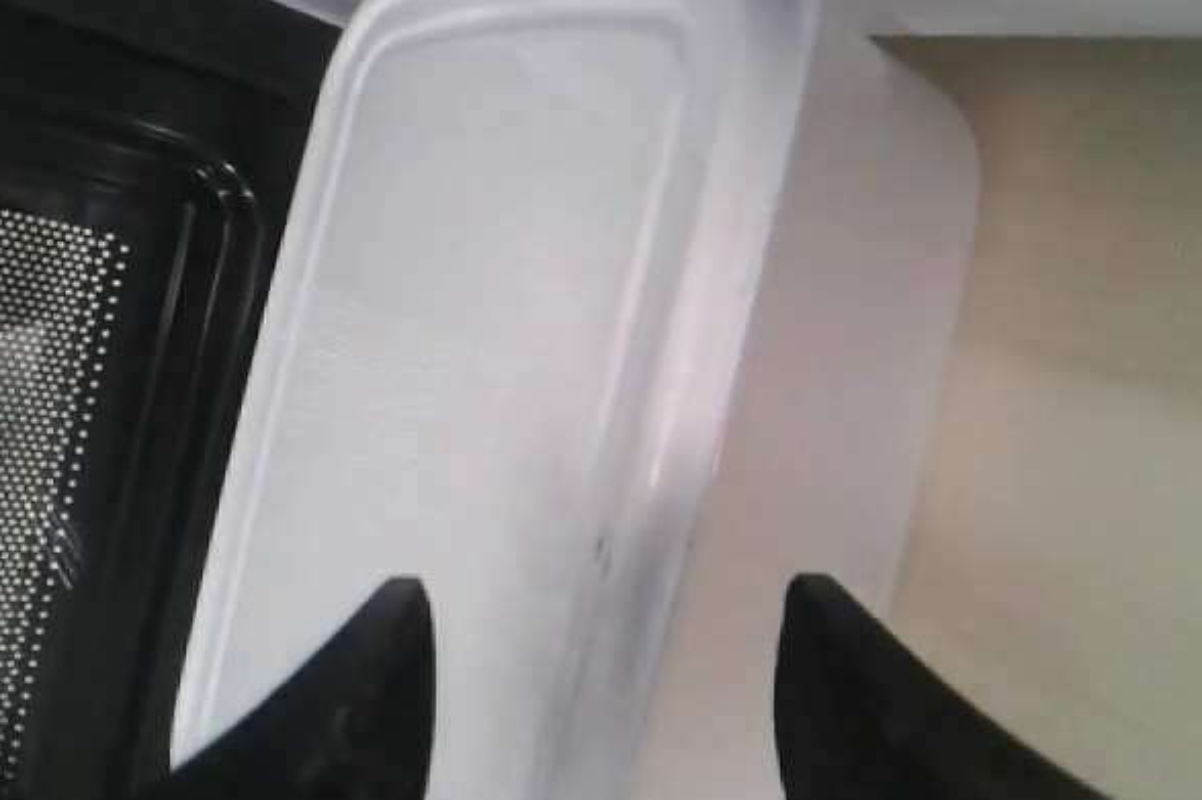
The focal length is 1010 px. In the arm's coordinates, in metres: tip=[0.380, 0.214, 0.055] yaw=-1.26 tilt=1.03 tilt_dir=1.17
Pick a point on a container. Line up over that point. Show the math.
Container: at (514, 297)
Where the gripper would land: (930, 645)
Offset right in the image ≈ -0.036 m
Offset up in the image ≈ 0.054 m
Image right, in the arm's axes = (cos(yaw), sin(yaw)) = (cos(-1.26), sin(-1.26)) = (0.306, -0.952)
Image up, in the arm's axes = (-sin(yaw), cos(yaw)) = (0.952, 0.306)
Move = offset right · image right + offset up · image up = -0.036 · (0.306, -0.952) + 0.054 · (0.952, 0.306) = (0.040, 0.051) m
Goal = tip + move = (0.380, 0.214) + (0.040, 0.051) = (0.420, 0.265) m
Distance to move = √(0.040² + 0.051²) = 0.065 m
Already lined up (within 0.02 m)? 0.065 ≥ 0.02, so no
